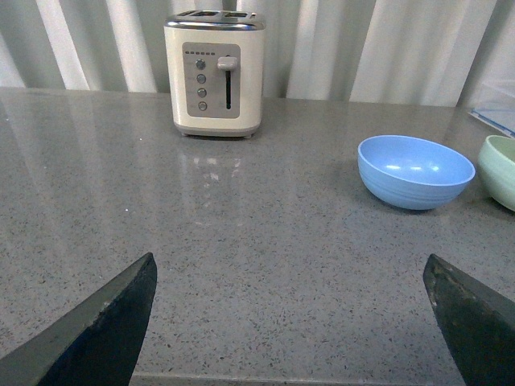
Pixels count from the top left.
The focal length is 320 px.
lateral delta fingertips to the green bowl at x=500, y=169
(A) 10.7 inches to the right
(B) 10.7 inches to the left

A

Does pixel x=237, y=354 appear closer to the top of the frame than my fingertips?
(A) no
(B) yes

A

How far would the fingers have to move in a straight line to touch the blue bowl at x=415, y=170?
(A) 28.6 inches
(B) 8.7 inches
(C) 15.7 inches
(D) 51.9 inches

C

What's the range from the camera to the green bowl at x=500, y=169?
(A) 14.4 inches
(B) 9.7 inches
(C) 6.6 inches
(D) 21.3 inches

A

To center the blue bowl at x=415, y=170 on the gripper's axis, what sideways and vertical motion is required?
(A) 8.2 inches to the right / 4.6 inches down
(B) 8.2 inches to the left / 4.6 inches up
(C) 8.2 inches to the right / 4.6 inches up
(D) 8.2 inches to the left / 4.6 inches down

A

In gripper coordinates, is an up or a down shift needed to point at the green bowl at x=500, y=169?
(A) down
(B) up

A

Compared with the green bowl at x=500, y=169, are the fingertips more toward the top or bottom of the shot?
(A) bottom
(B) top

A

